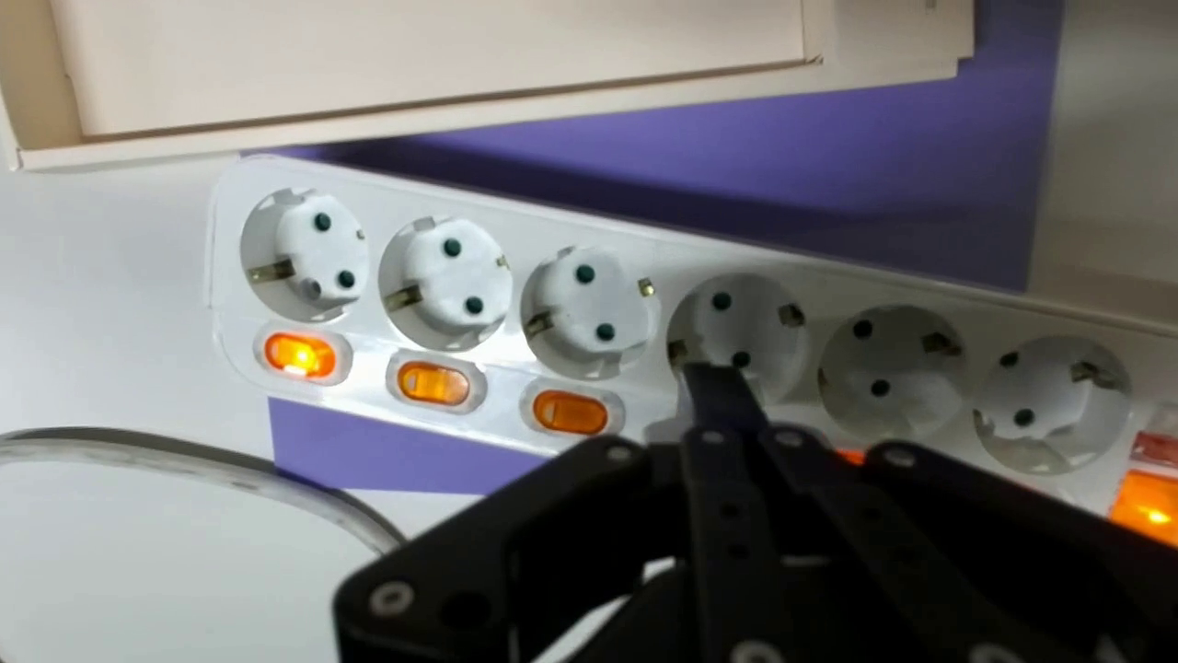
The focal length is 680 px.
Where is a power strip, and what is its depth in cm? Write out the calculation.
Position in the image: (1016, 380)
Edges: (209, 266), (1132, 442)
Apparent size = sqrt((1132 - 209)^2 + (442 - 266)^2) = 940 px
Physical size: about 26.1 cm
Distance = focal length * physical size / apparent size = 680 * 26.1 / 940 = 18.9 cm
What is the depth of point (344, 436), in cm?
24.8
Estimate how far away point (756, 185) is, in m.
0.21
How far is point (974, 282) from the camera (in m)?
0.21
